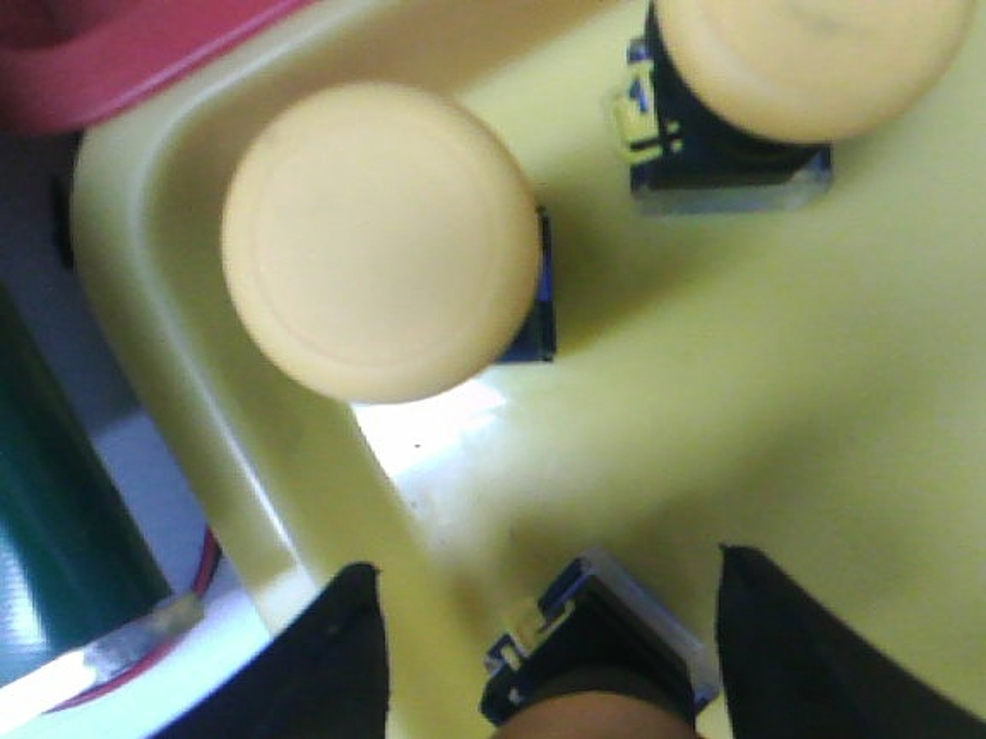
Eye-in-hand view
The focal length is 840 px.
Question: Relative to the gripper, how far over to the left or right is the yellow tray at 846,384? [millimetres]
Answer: My estimate is 60 millimetres right.

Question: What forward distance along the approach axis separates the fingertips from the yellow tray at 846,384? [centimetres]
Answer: It's 6.7 centimetres.

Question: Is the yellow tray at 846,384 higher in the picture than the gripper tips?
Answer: Yes.

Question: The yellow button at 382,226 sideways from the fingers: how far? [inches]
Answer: I'd say 0.9 inches left.

